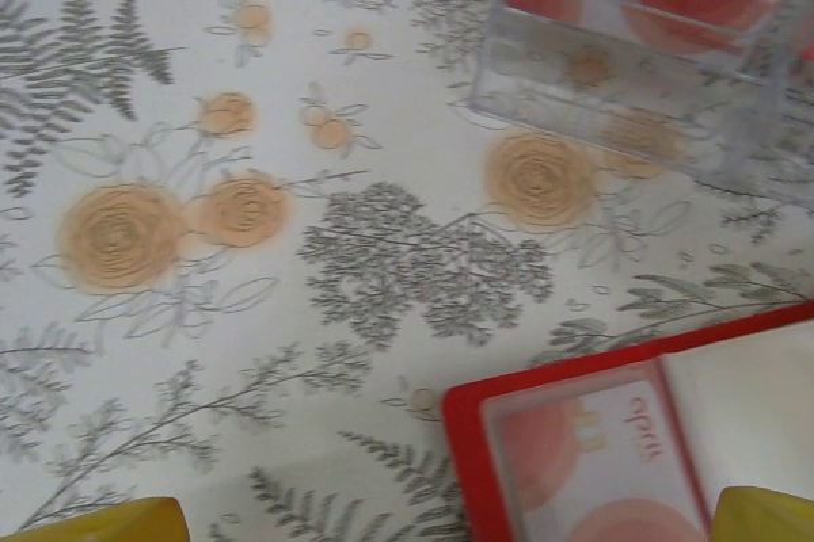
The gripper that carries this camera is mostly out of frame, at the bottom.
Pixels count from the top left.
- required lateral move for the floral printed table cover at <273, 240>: left
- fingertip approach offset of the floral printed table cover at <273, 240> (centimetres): 10.6
